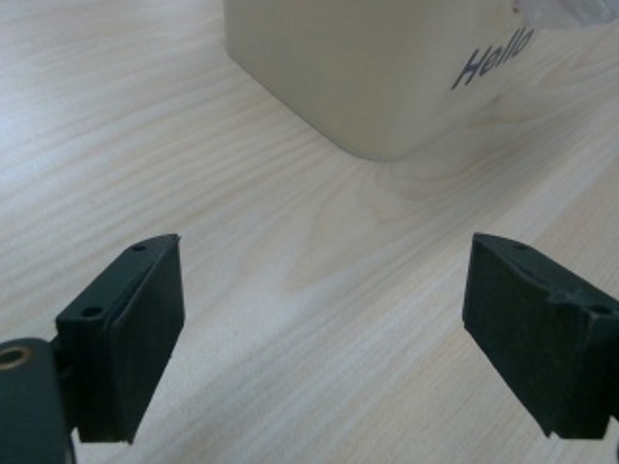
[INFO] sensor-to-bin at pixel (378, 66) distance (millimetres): 181
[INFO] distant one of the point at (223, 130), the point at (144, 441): point at (223, 130)
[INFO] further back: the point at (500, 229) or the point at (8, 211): point at (500, 229)
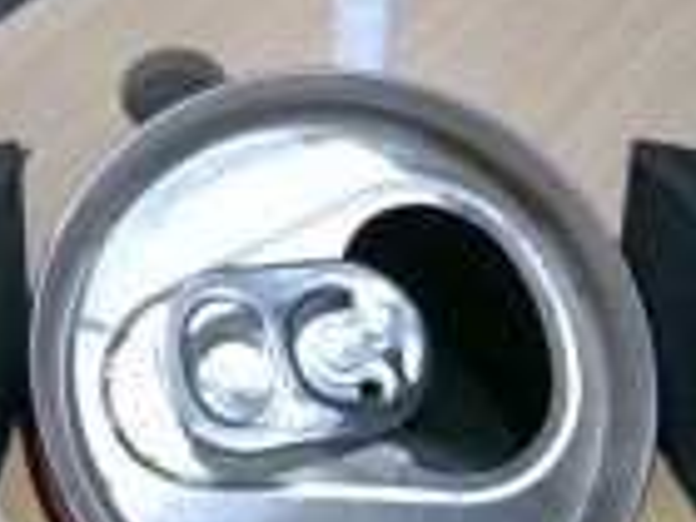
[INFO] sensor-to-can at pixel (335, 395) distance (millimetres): 89
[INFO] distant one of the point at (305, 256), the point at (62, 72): point at (62, 72)
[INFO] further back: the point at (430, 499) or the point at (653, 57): point at (653, 57)
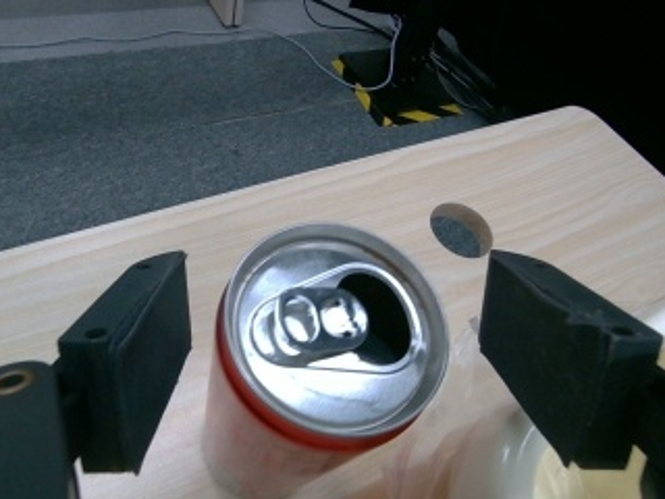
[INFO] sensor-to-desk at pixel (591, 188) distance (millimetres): 405
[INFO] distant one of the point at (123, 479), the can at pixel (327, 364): point at (123, 479)
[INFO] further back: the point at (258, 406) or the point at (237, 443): point at (237, 443)
